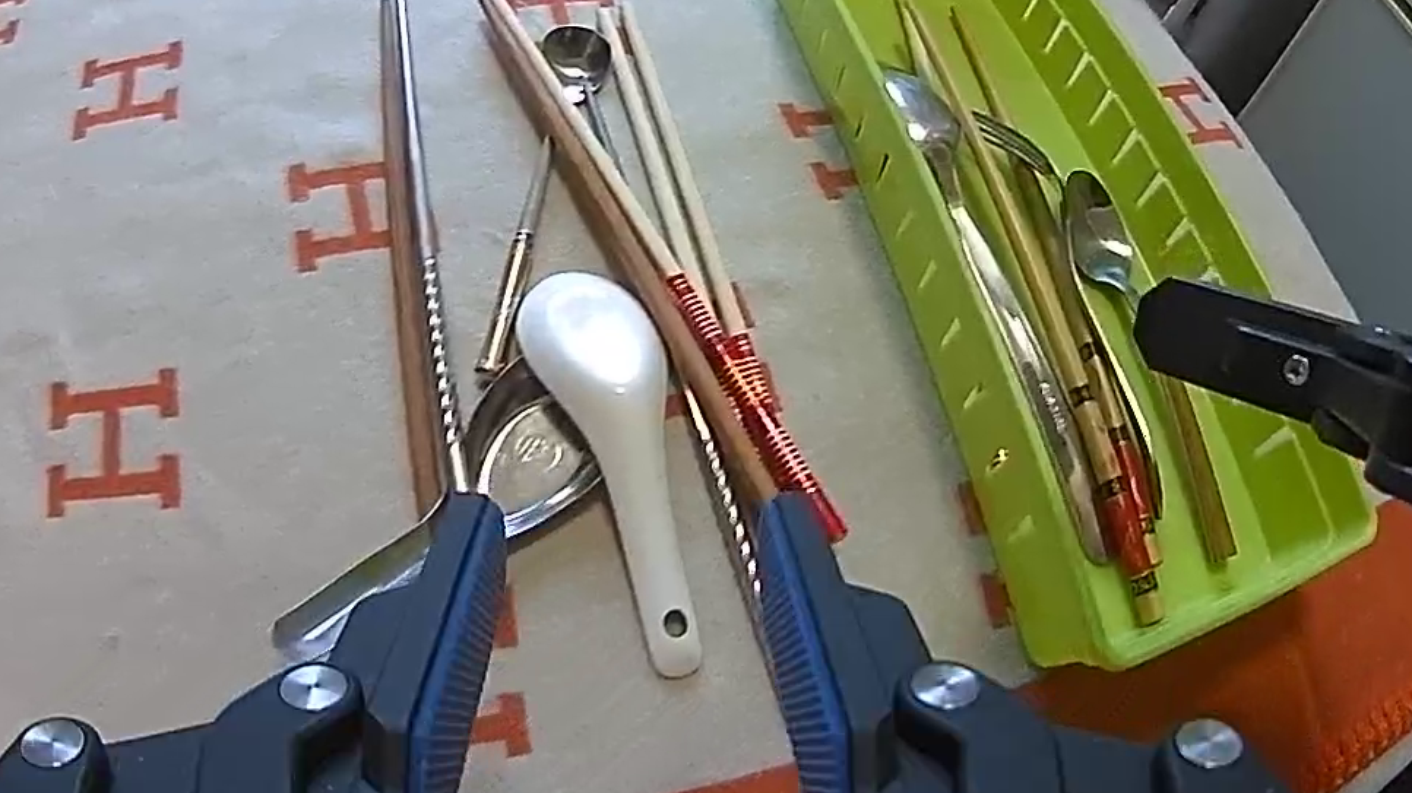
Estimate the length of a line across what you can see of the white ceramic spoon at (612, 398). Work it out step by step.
Actual span ≈ 9.8 cm
Edge pixels: (559, 272), (692, 590)
Apparent span = √((692 - 559)² + (590 - 272)²) = 345 px
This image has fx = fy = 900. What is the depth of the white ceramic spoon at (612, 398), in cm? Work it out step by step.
Distance from the camera = focal length · actual span / apparent span = 900 · 9.8 / 345 = 25.6 cm
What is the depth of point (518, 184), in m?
0.290
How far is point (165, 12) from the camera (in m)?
0.326
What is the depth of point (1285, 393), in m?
0.115
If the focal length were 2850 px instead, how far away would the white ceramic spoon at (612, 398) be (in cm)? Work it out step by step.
Distance from the camera = focal length · actual span / apparent span = 2850 · 9.8 / 345 = 81.0 cm
